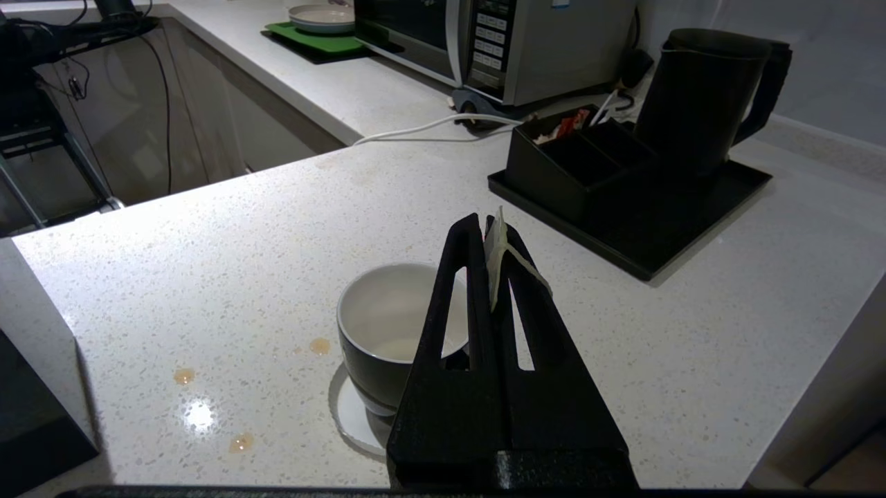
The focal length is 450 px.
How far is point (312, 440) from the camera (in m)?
0.32
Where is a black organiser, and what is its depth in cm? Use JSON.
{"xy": [568, 159], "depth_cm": 55.6}
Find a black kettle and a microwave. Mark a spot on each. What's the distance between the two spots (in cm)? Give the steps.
Black kettle: at (699, 97), depth: about 55.5 cm
Microwave: at (526, 41), depth: about 70.1 cm
Offset in the image plane: about 23.3 cm
Depth offset = 70.1 - 55.5 = 14.6 cm
Distance = sqrt(offset in the image plane^2 + depth offset^2) = sqrt(23.3^2 + 14.6^2) = 27.5 cm
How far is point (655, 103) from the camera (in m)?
0.60
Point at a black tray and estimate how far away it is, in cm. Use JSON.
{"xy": [644, 228], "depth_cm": 54.5}
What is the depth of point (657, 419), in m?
0.35
